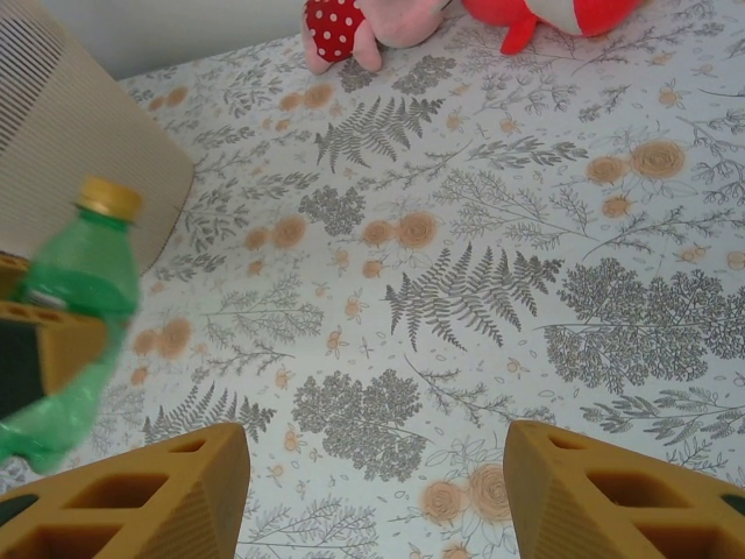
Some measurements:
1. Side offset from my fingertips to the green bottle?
0.149 m left.
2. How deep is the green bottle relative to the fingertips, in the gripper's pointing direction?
~0.142 m.
